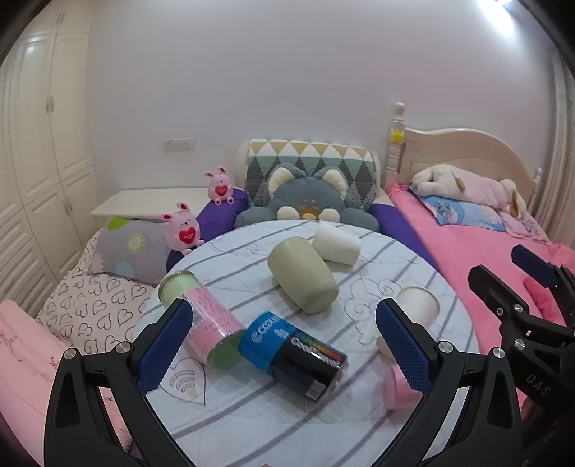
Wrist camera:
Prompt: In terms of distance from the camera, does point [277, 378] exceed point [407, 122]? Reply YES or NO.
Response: NO

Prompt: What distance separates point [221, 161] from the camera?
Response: Looks like 124.7 centimetres.

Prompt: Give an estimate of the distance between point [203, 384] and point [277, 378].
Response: It comes to 9.0 centimetres.

